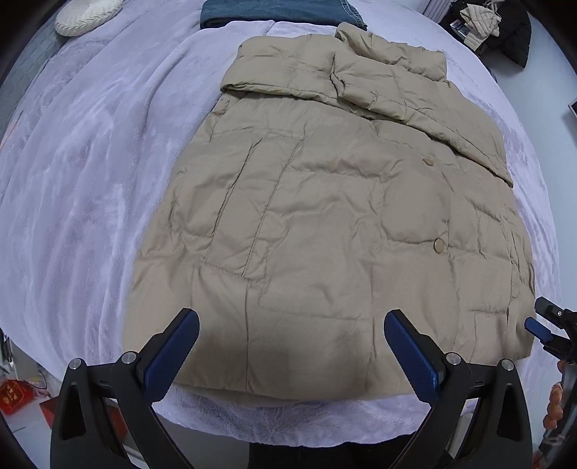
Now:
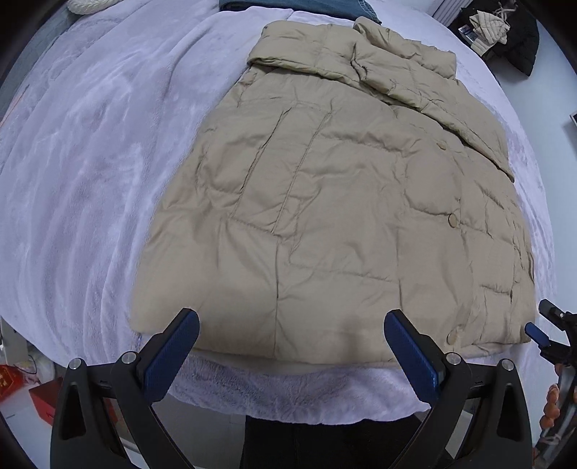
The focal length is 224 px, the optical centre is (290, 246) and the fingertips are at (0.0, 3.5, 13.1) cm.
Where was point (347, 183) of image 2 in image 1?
[317, 220]
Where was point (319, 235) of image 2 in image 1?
[288, 278]
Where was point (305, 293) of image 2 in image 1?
[275, 335]
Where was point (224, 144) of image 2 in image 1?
[193, 187]
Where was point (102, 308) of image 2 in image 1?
[100, 343]
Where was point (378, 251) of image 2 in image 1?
[349, 291]
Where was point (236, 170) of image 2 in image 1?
[206, 213]
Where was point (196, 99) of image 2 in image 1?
[172, 133]
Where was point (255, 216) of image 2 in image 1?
[225, 260]
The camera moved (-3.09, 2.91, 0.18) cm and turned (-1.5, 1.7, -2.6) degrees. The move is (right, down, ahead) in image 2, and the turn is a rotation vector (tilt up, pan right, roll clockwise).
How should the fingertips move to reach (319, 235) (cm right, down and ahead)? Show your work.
Same point in image 1: (288, 278)
Lens distortion: small
Without the rotation = (288, 278) rotated by (1.5, -1.7, 2.6) degrees = (280, 272)
Shift in x = 280 − 319 = -39 px
Pixels from centre = 280 − 290 = -10 px
Depth = (focal length × move right − pixels from centre × move ahead) ÷ shift = (224 × (-3.09) − (-10) × 0.18) ÷ (-39) = (-692.16 − (-1.8)) ÷ (-39) = -690.36 ÷ (-39) = 17.7 cm
Right of the camera = (x − centre x) × depth ÷ focal length = (319 − 290) × 17.7 ÷ 224 = 2.3 cm
Down from the camera = (y − centre y) × depth ÷ focal length = (235 − 246) × 17.7 ÷ 224 = -0.9 cm
Offset = (right, down, depth) − fingertips = (2.3, -0.9, 17.7) − (0.0, 3.5, 13.1) = (2.3, -4.4, 4.6) cm
Between the fingers? no
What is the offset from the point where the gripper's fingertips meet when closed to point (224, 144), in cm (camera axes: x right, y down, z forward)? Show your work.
Same point in image 1: (193, 187)
Lens distortion: significant, but it mostly cancels in the depth
Without the rotation = (193, 187) rotated by (1.5, -1.7, 2.6) degrees = (187, 175)
Shift in x = 187 − 224 = -37 px
Pixels from centre = 187 − 290 = -103 px
Depth = (focal length × move right − pixels from centre × move ahead) ÷ shift = (224 × (-3.09) − (-103) × 0.18) ÷ (-37) = (-692.16 − (-18.54)) ÷ (-37) = -673.62 ÷ (-37) = 18.2 cm
Right of the camera ≈ -6.0 cm
Down from the camera ≈ -9.3 cm
Offset = (right, down, depth) − fingertips = (-6.0, -9.3, 18.2) − (0.0, 3.5, 13.1) = (-6.0, -12.8, 5.1) cm
Between the fingers? no
